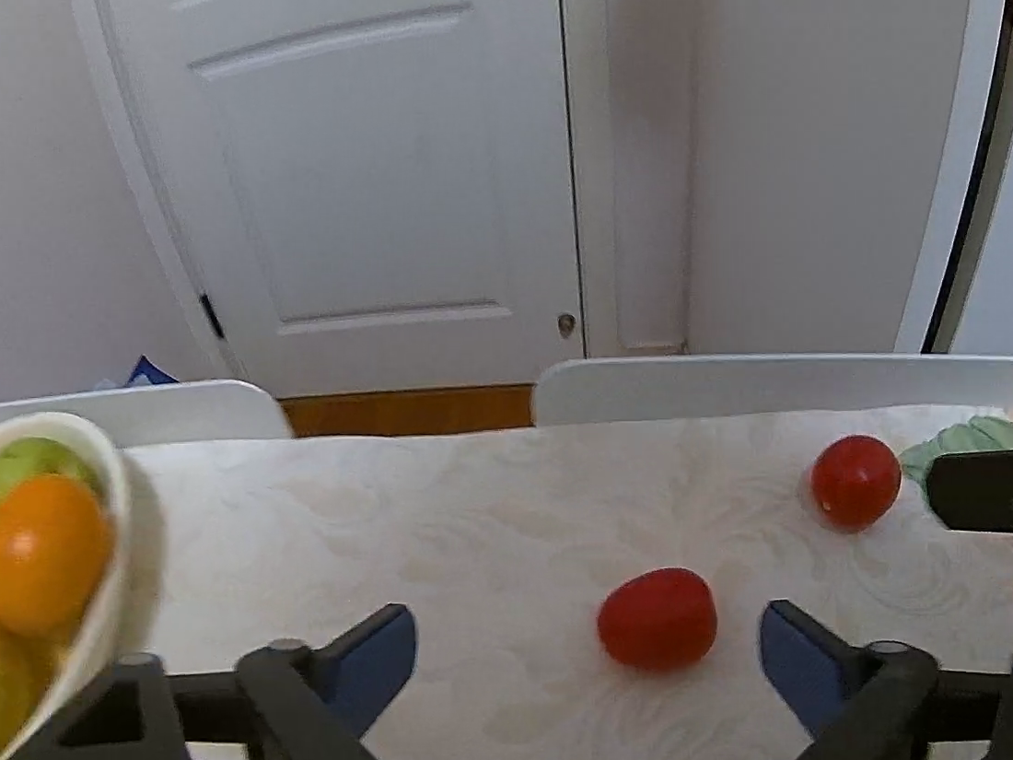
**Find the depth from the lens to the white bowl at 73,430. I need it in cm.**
24.2 cm

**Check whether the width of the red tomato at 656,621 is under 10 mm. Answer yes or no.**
No

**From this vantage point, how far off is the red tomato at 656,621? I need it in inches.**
7.6 in

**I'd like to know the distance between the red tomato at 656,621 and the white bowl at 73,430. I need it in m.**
0.259 m

